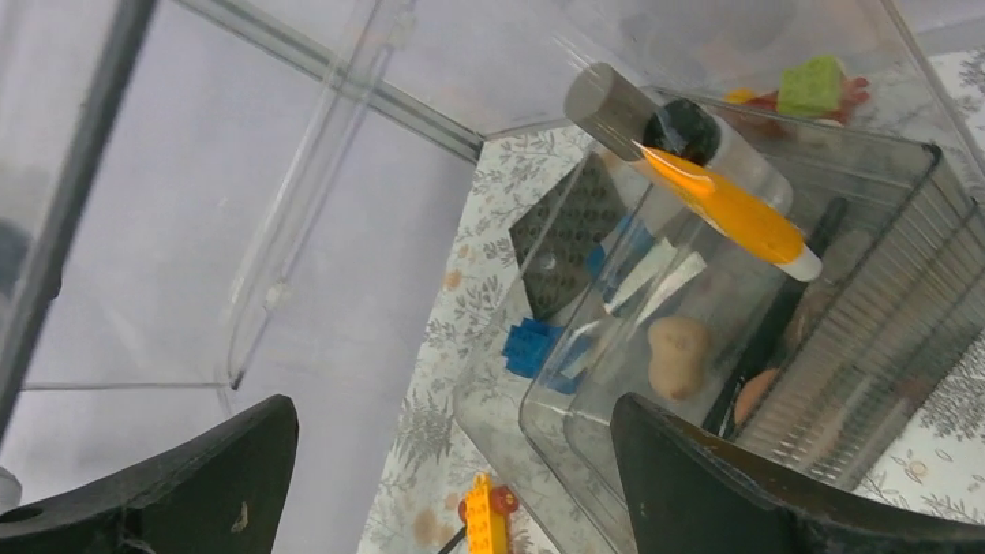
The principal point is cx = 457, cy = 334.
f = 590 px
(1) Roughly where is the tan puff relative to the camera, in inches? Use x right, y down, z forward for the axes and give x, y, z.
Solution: [5.4, 0.4, 14.5]
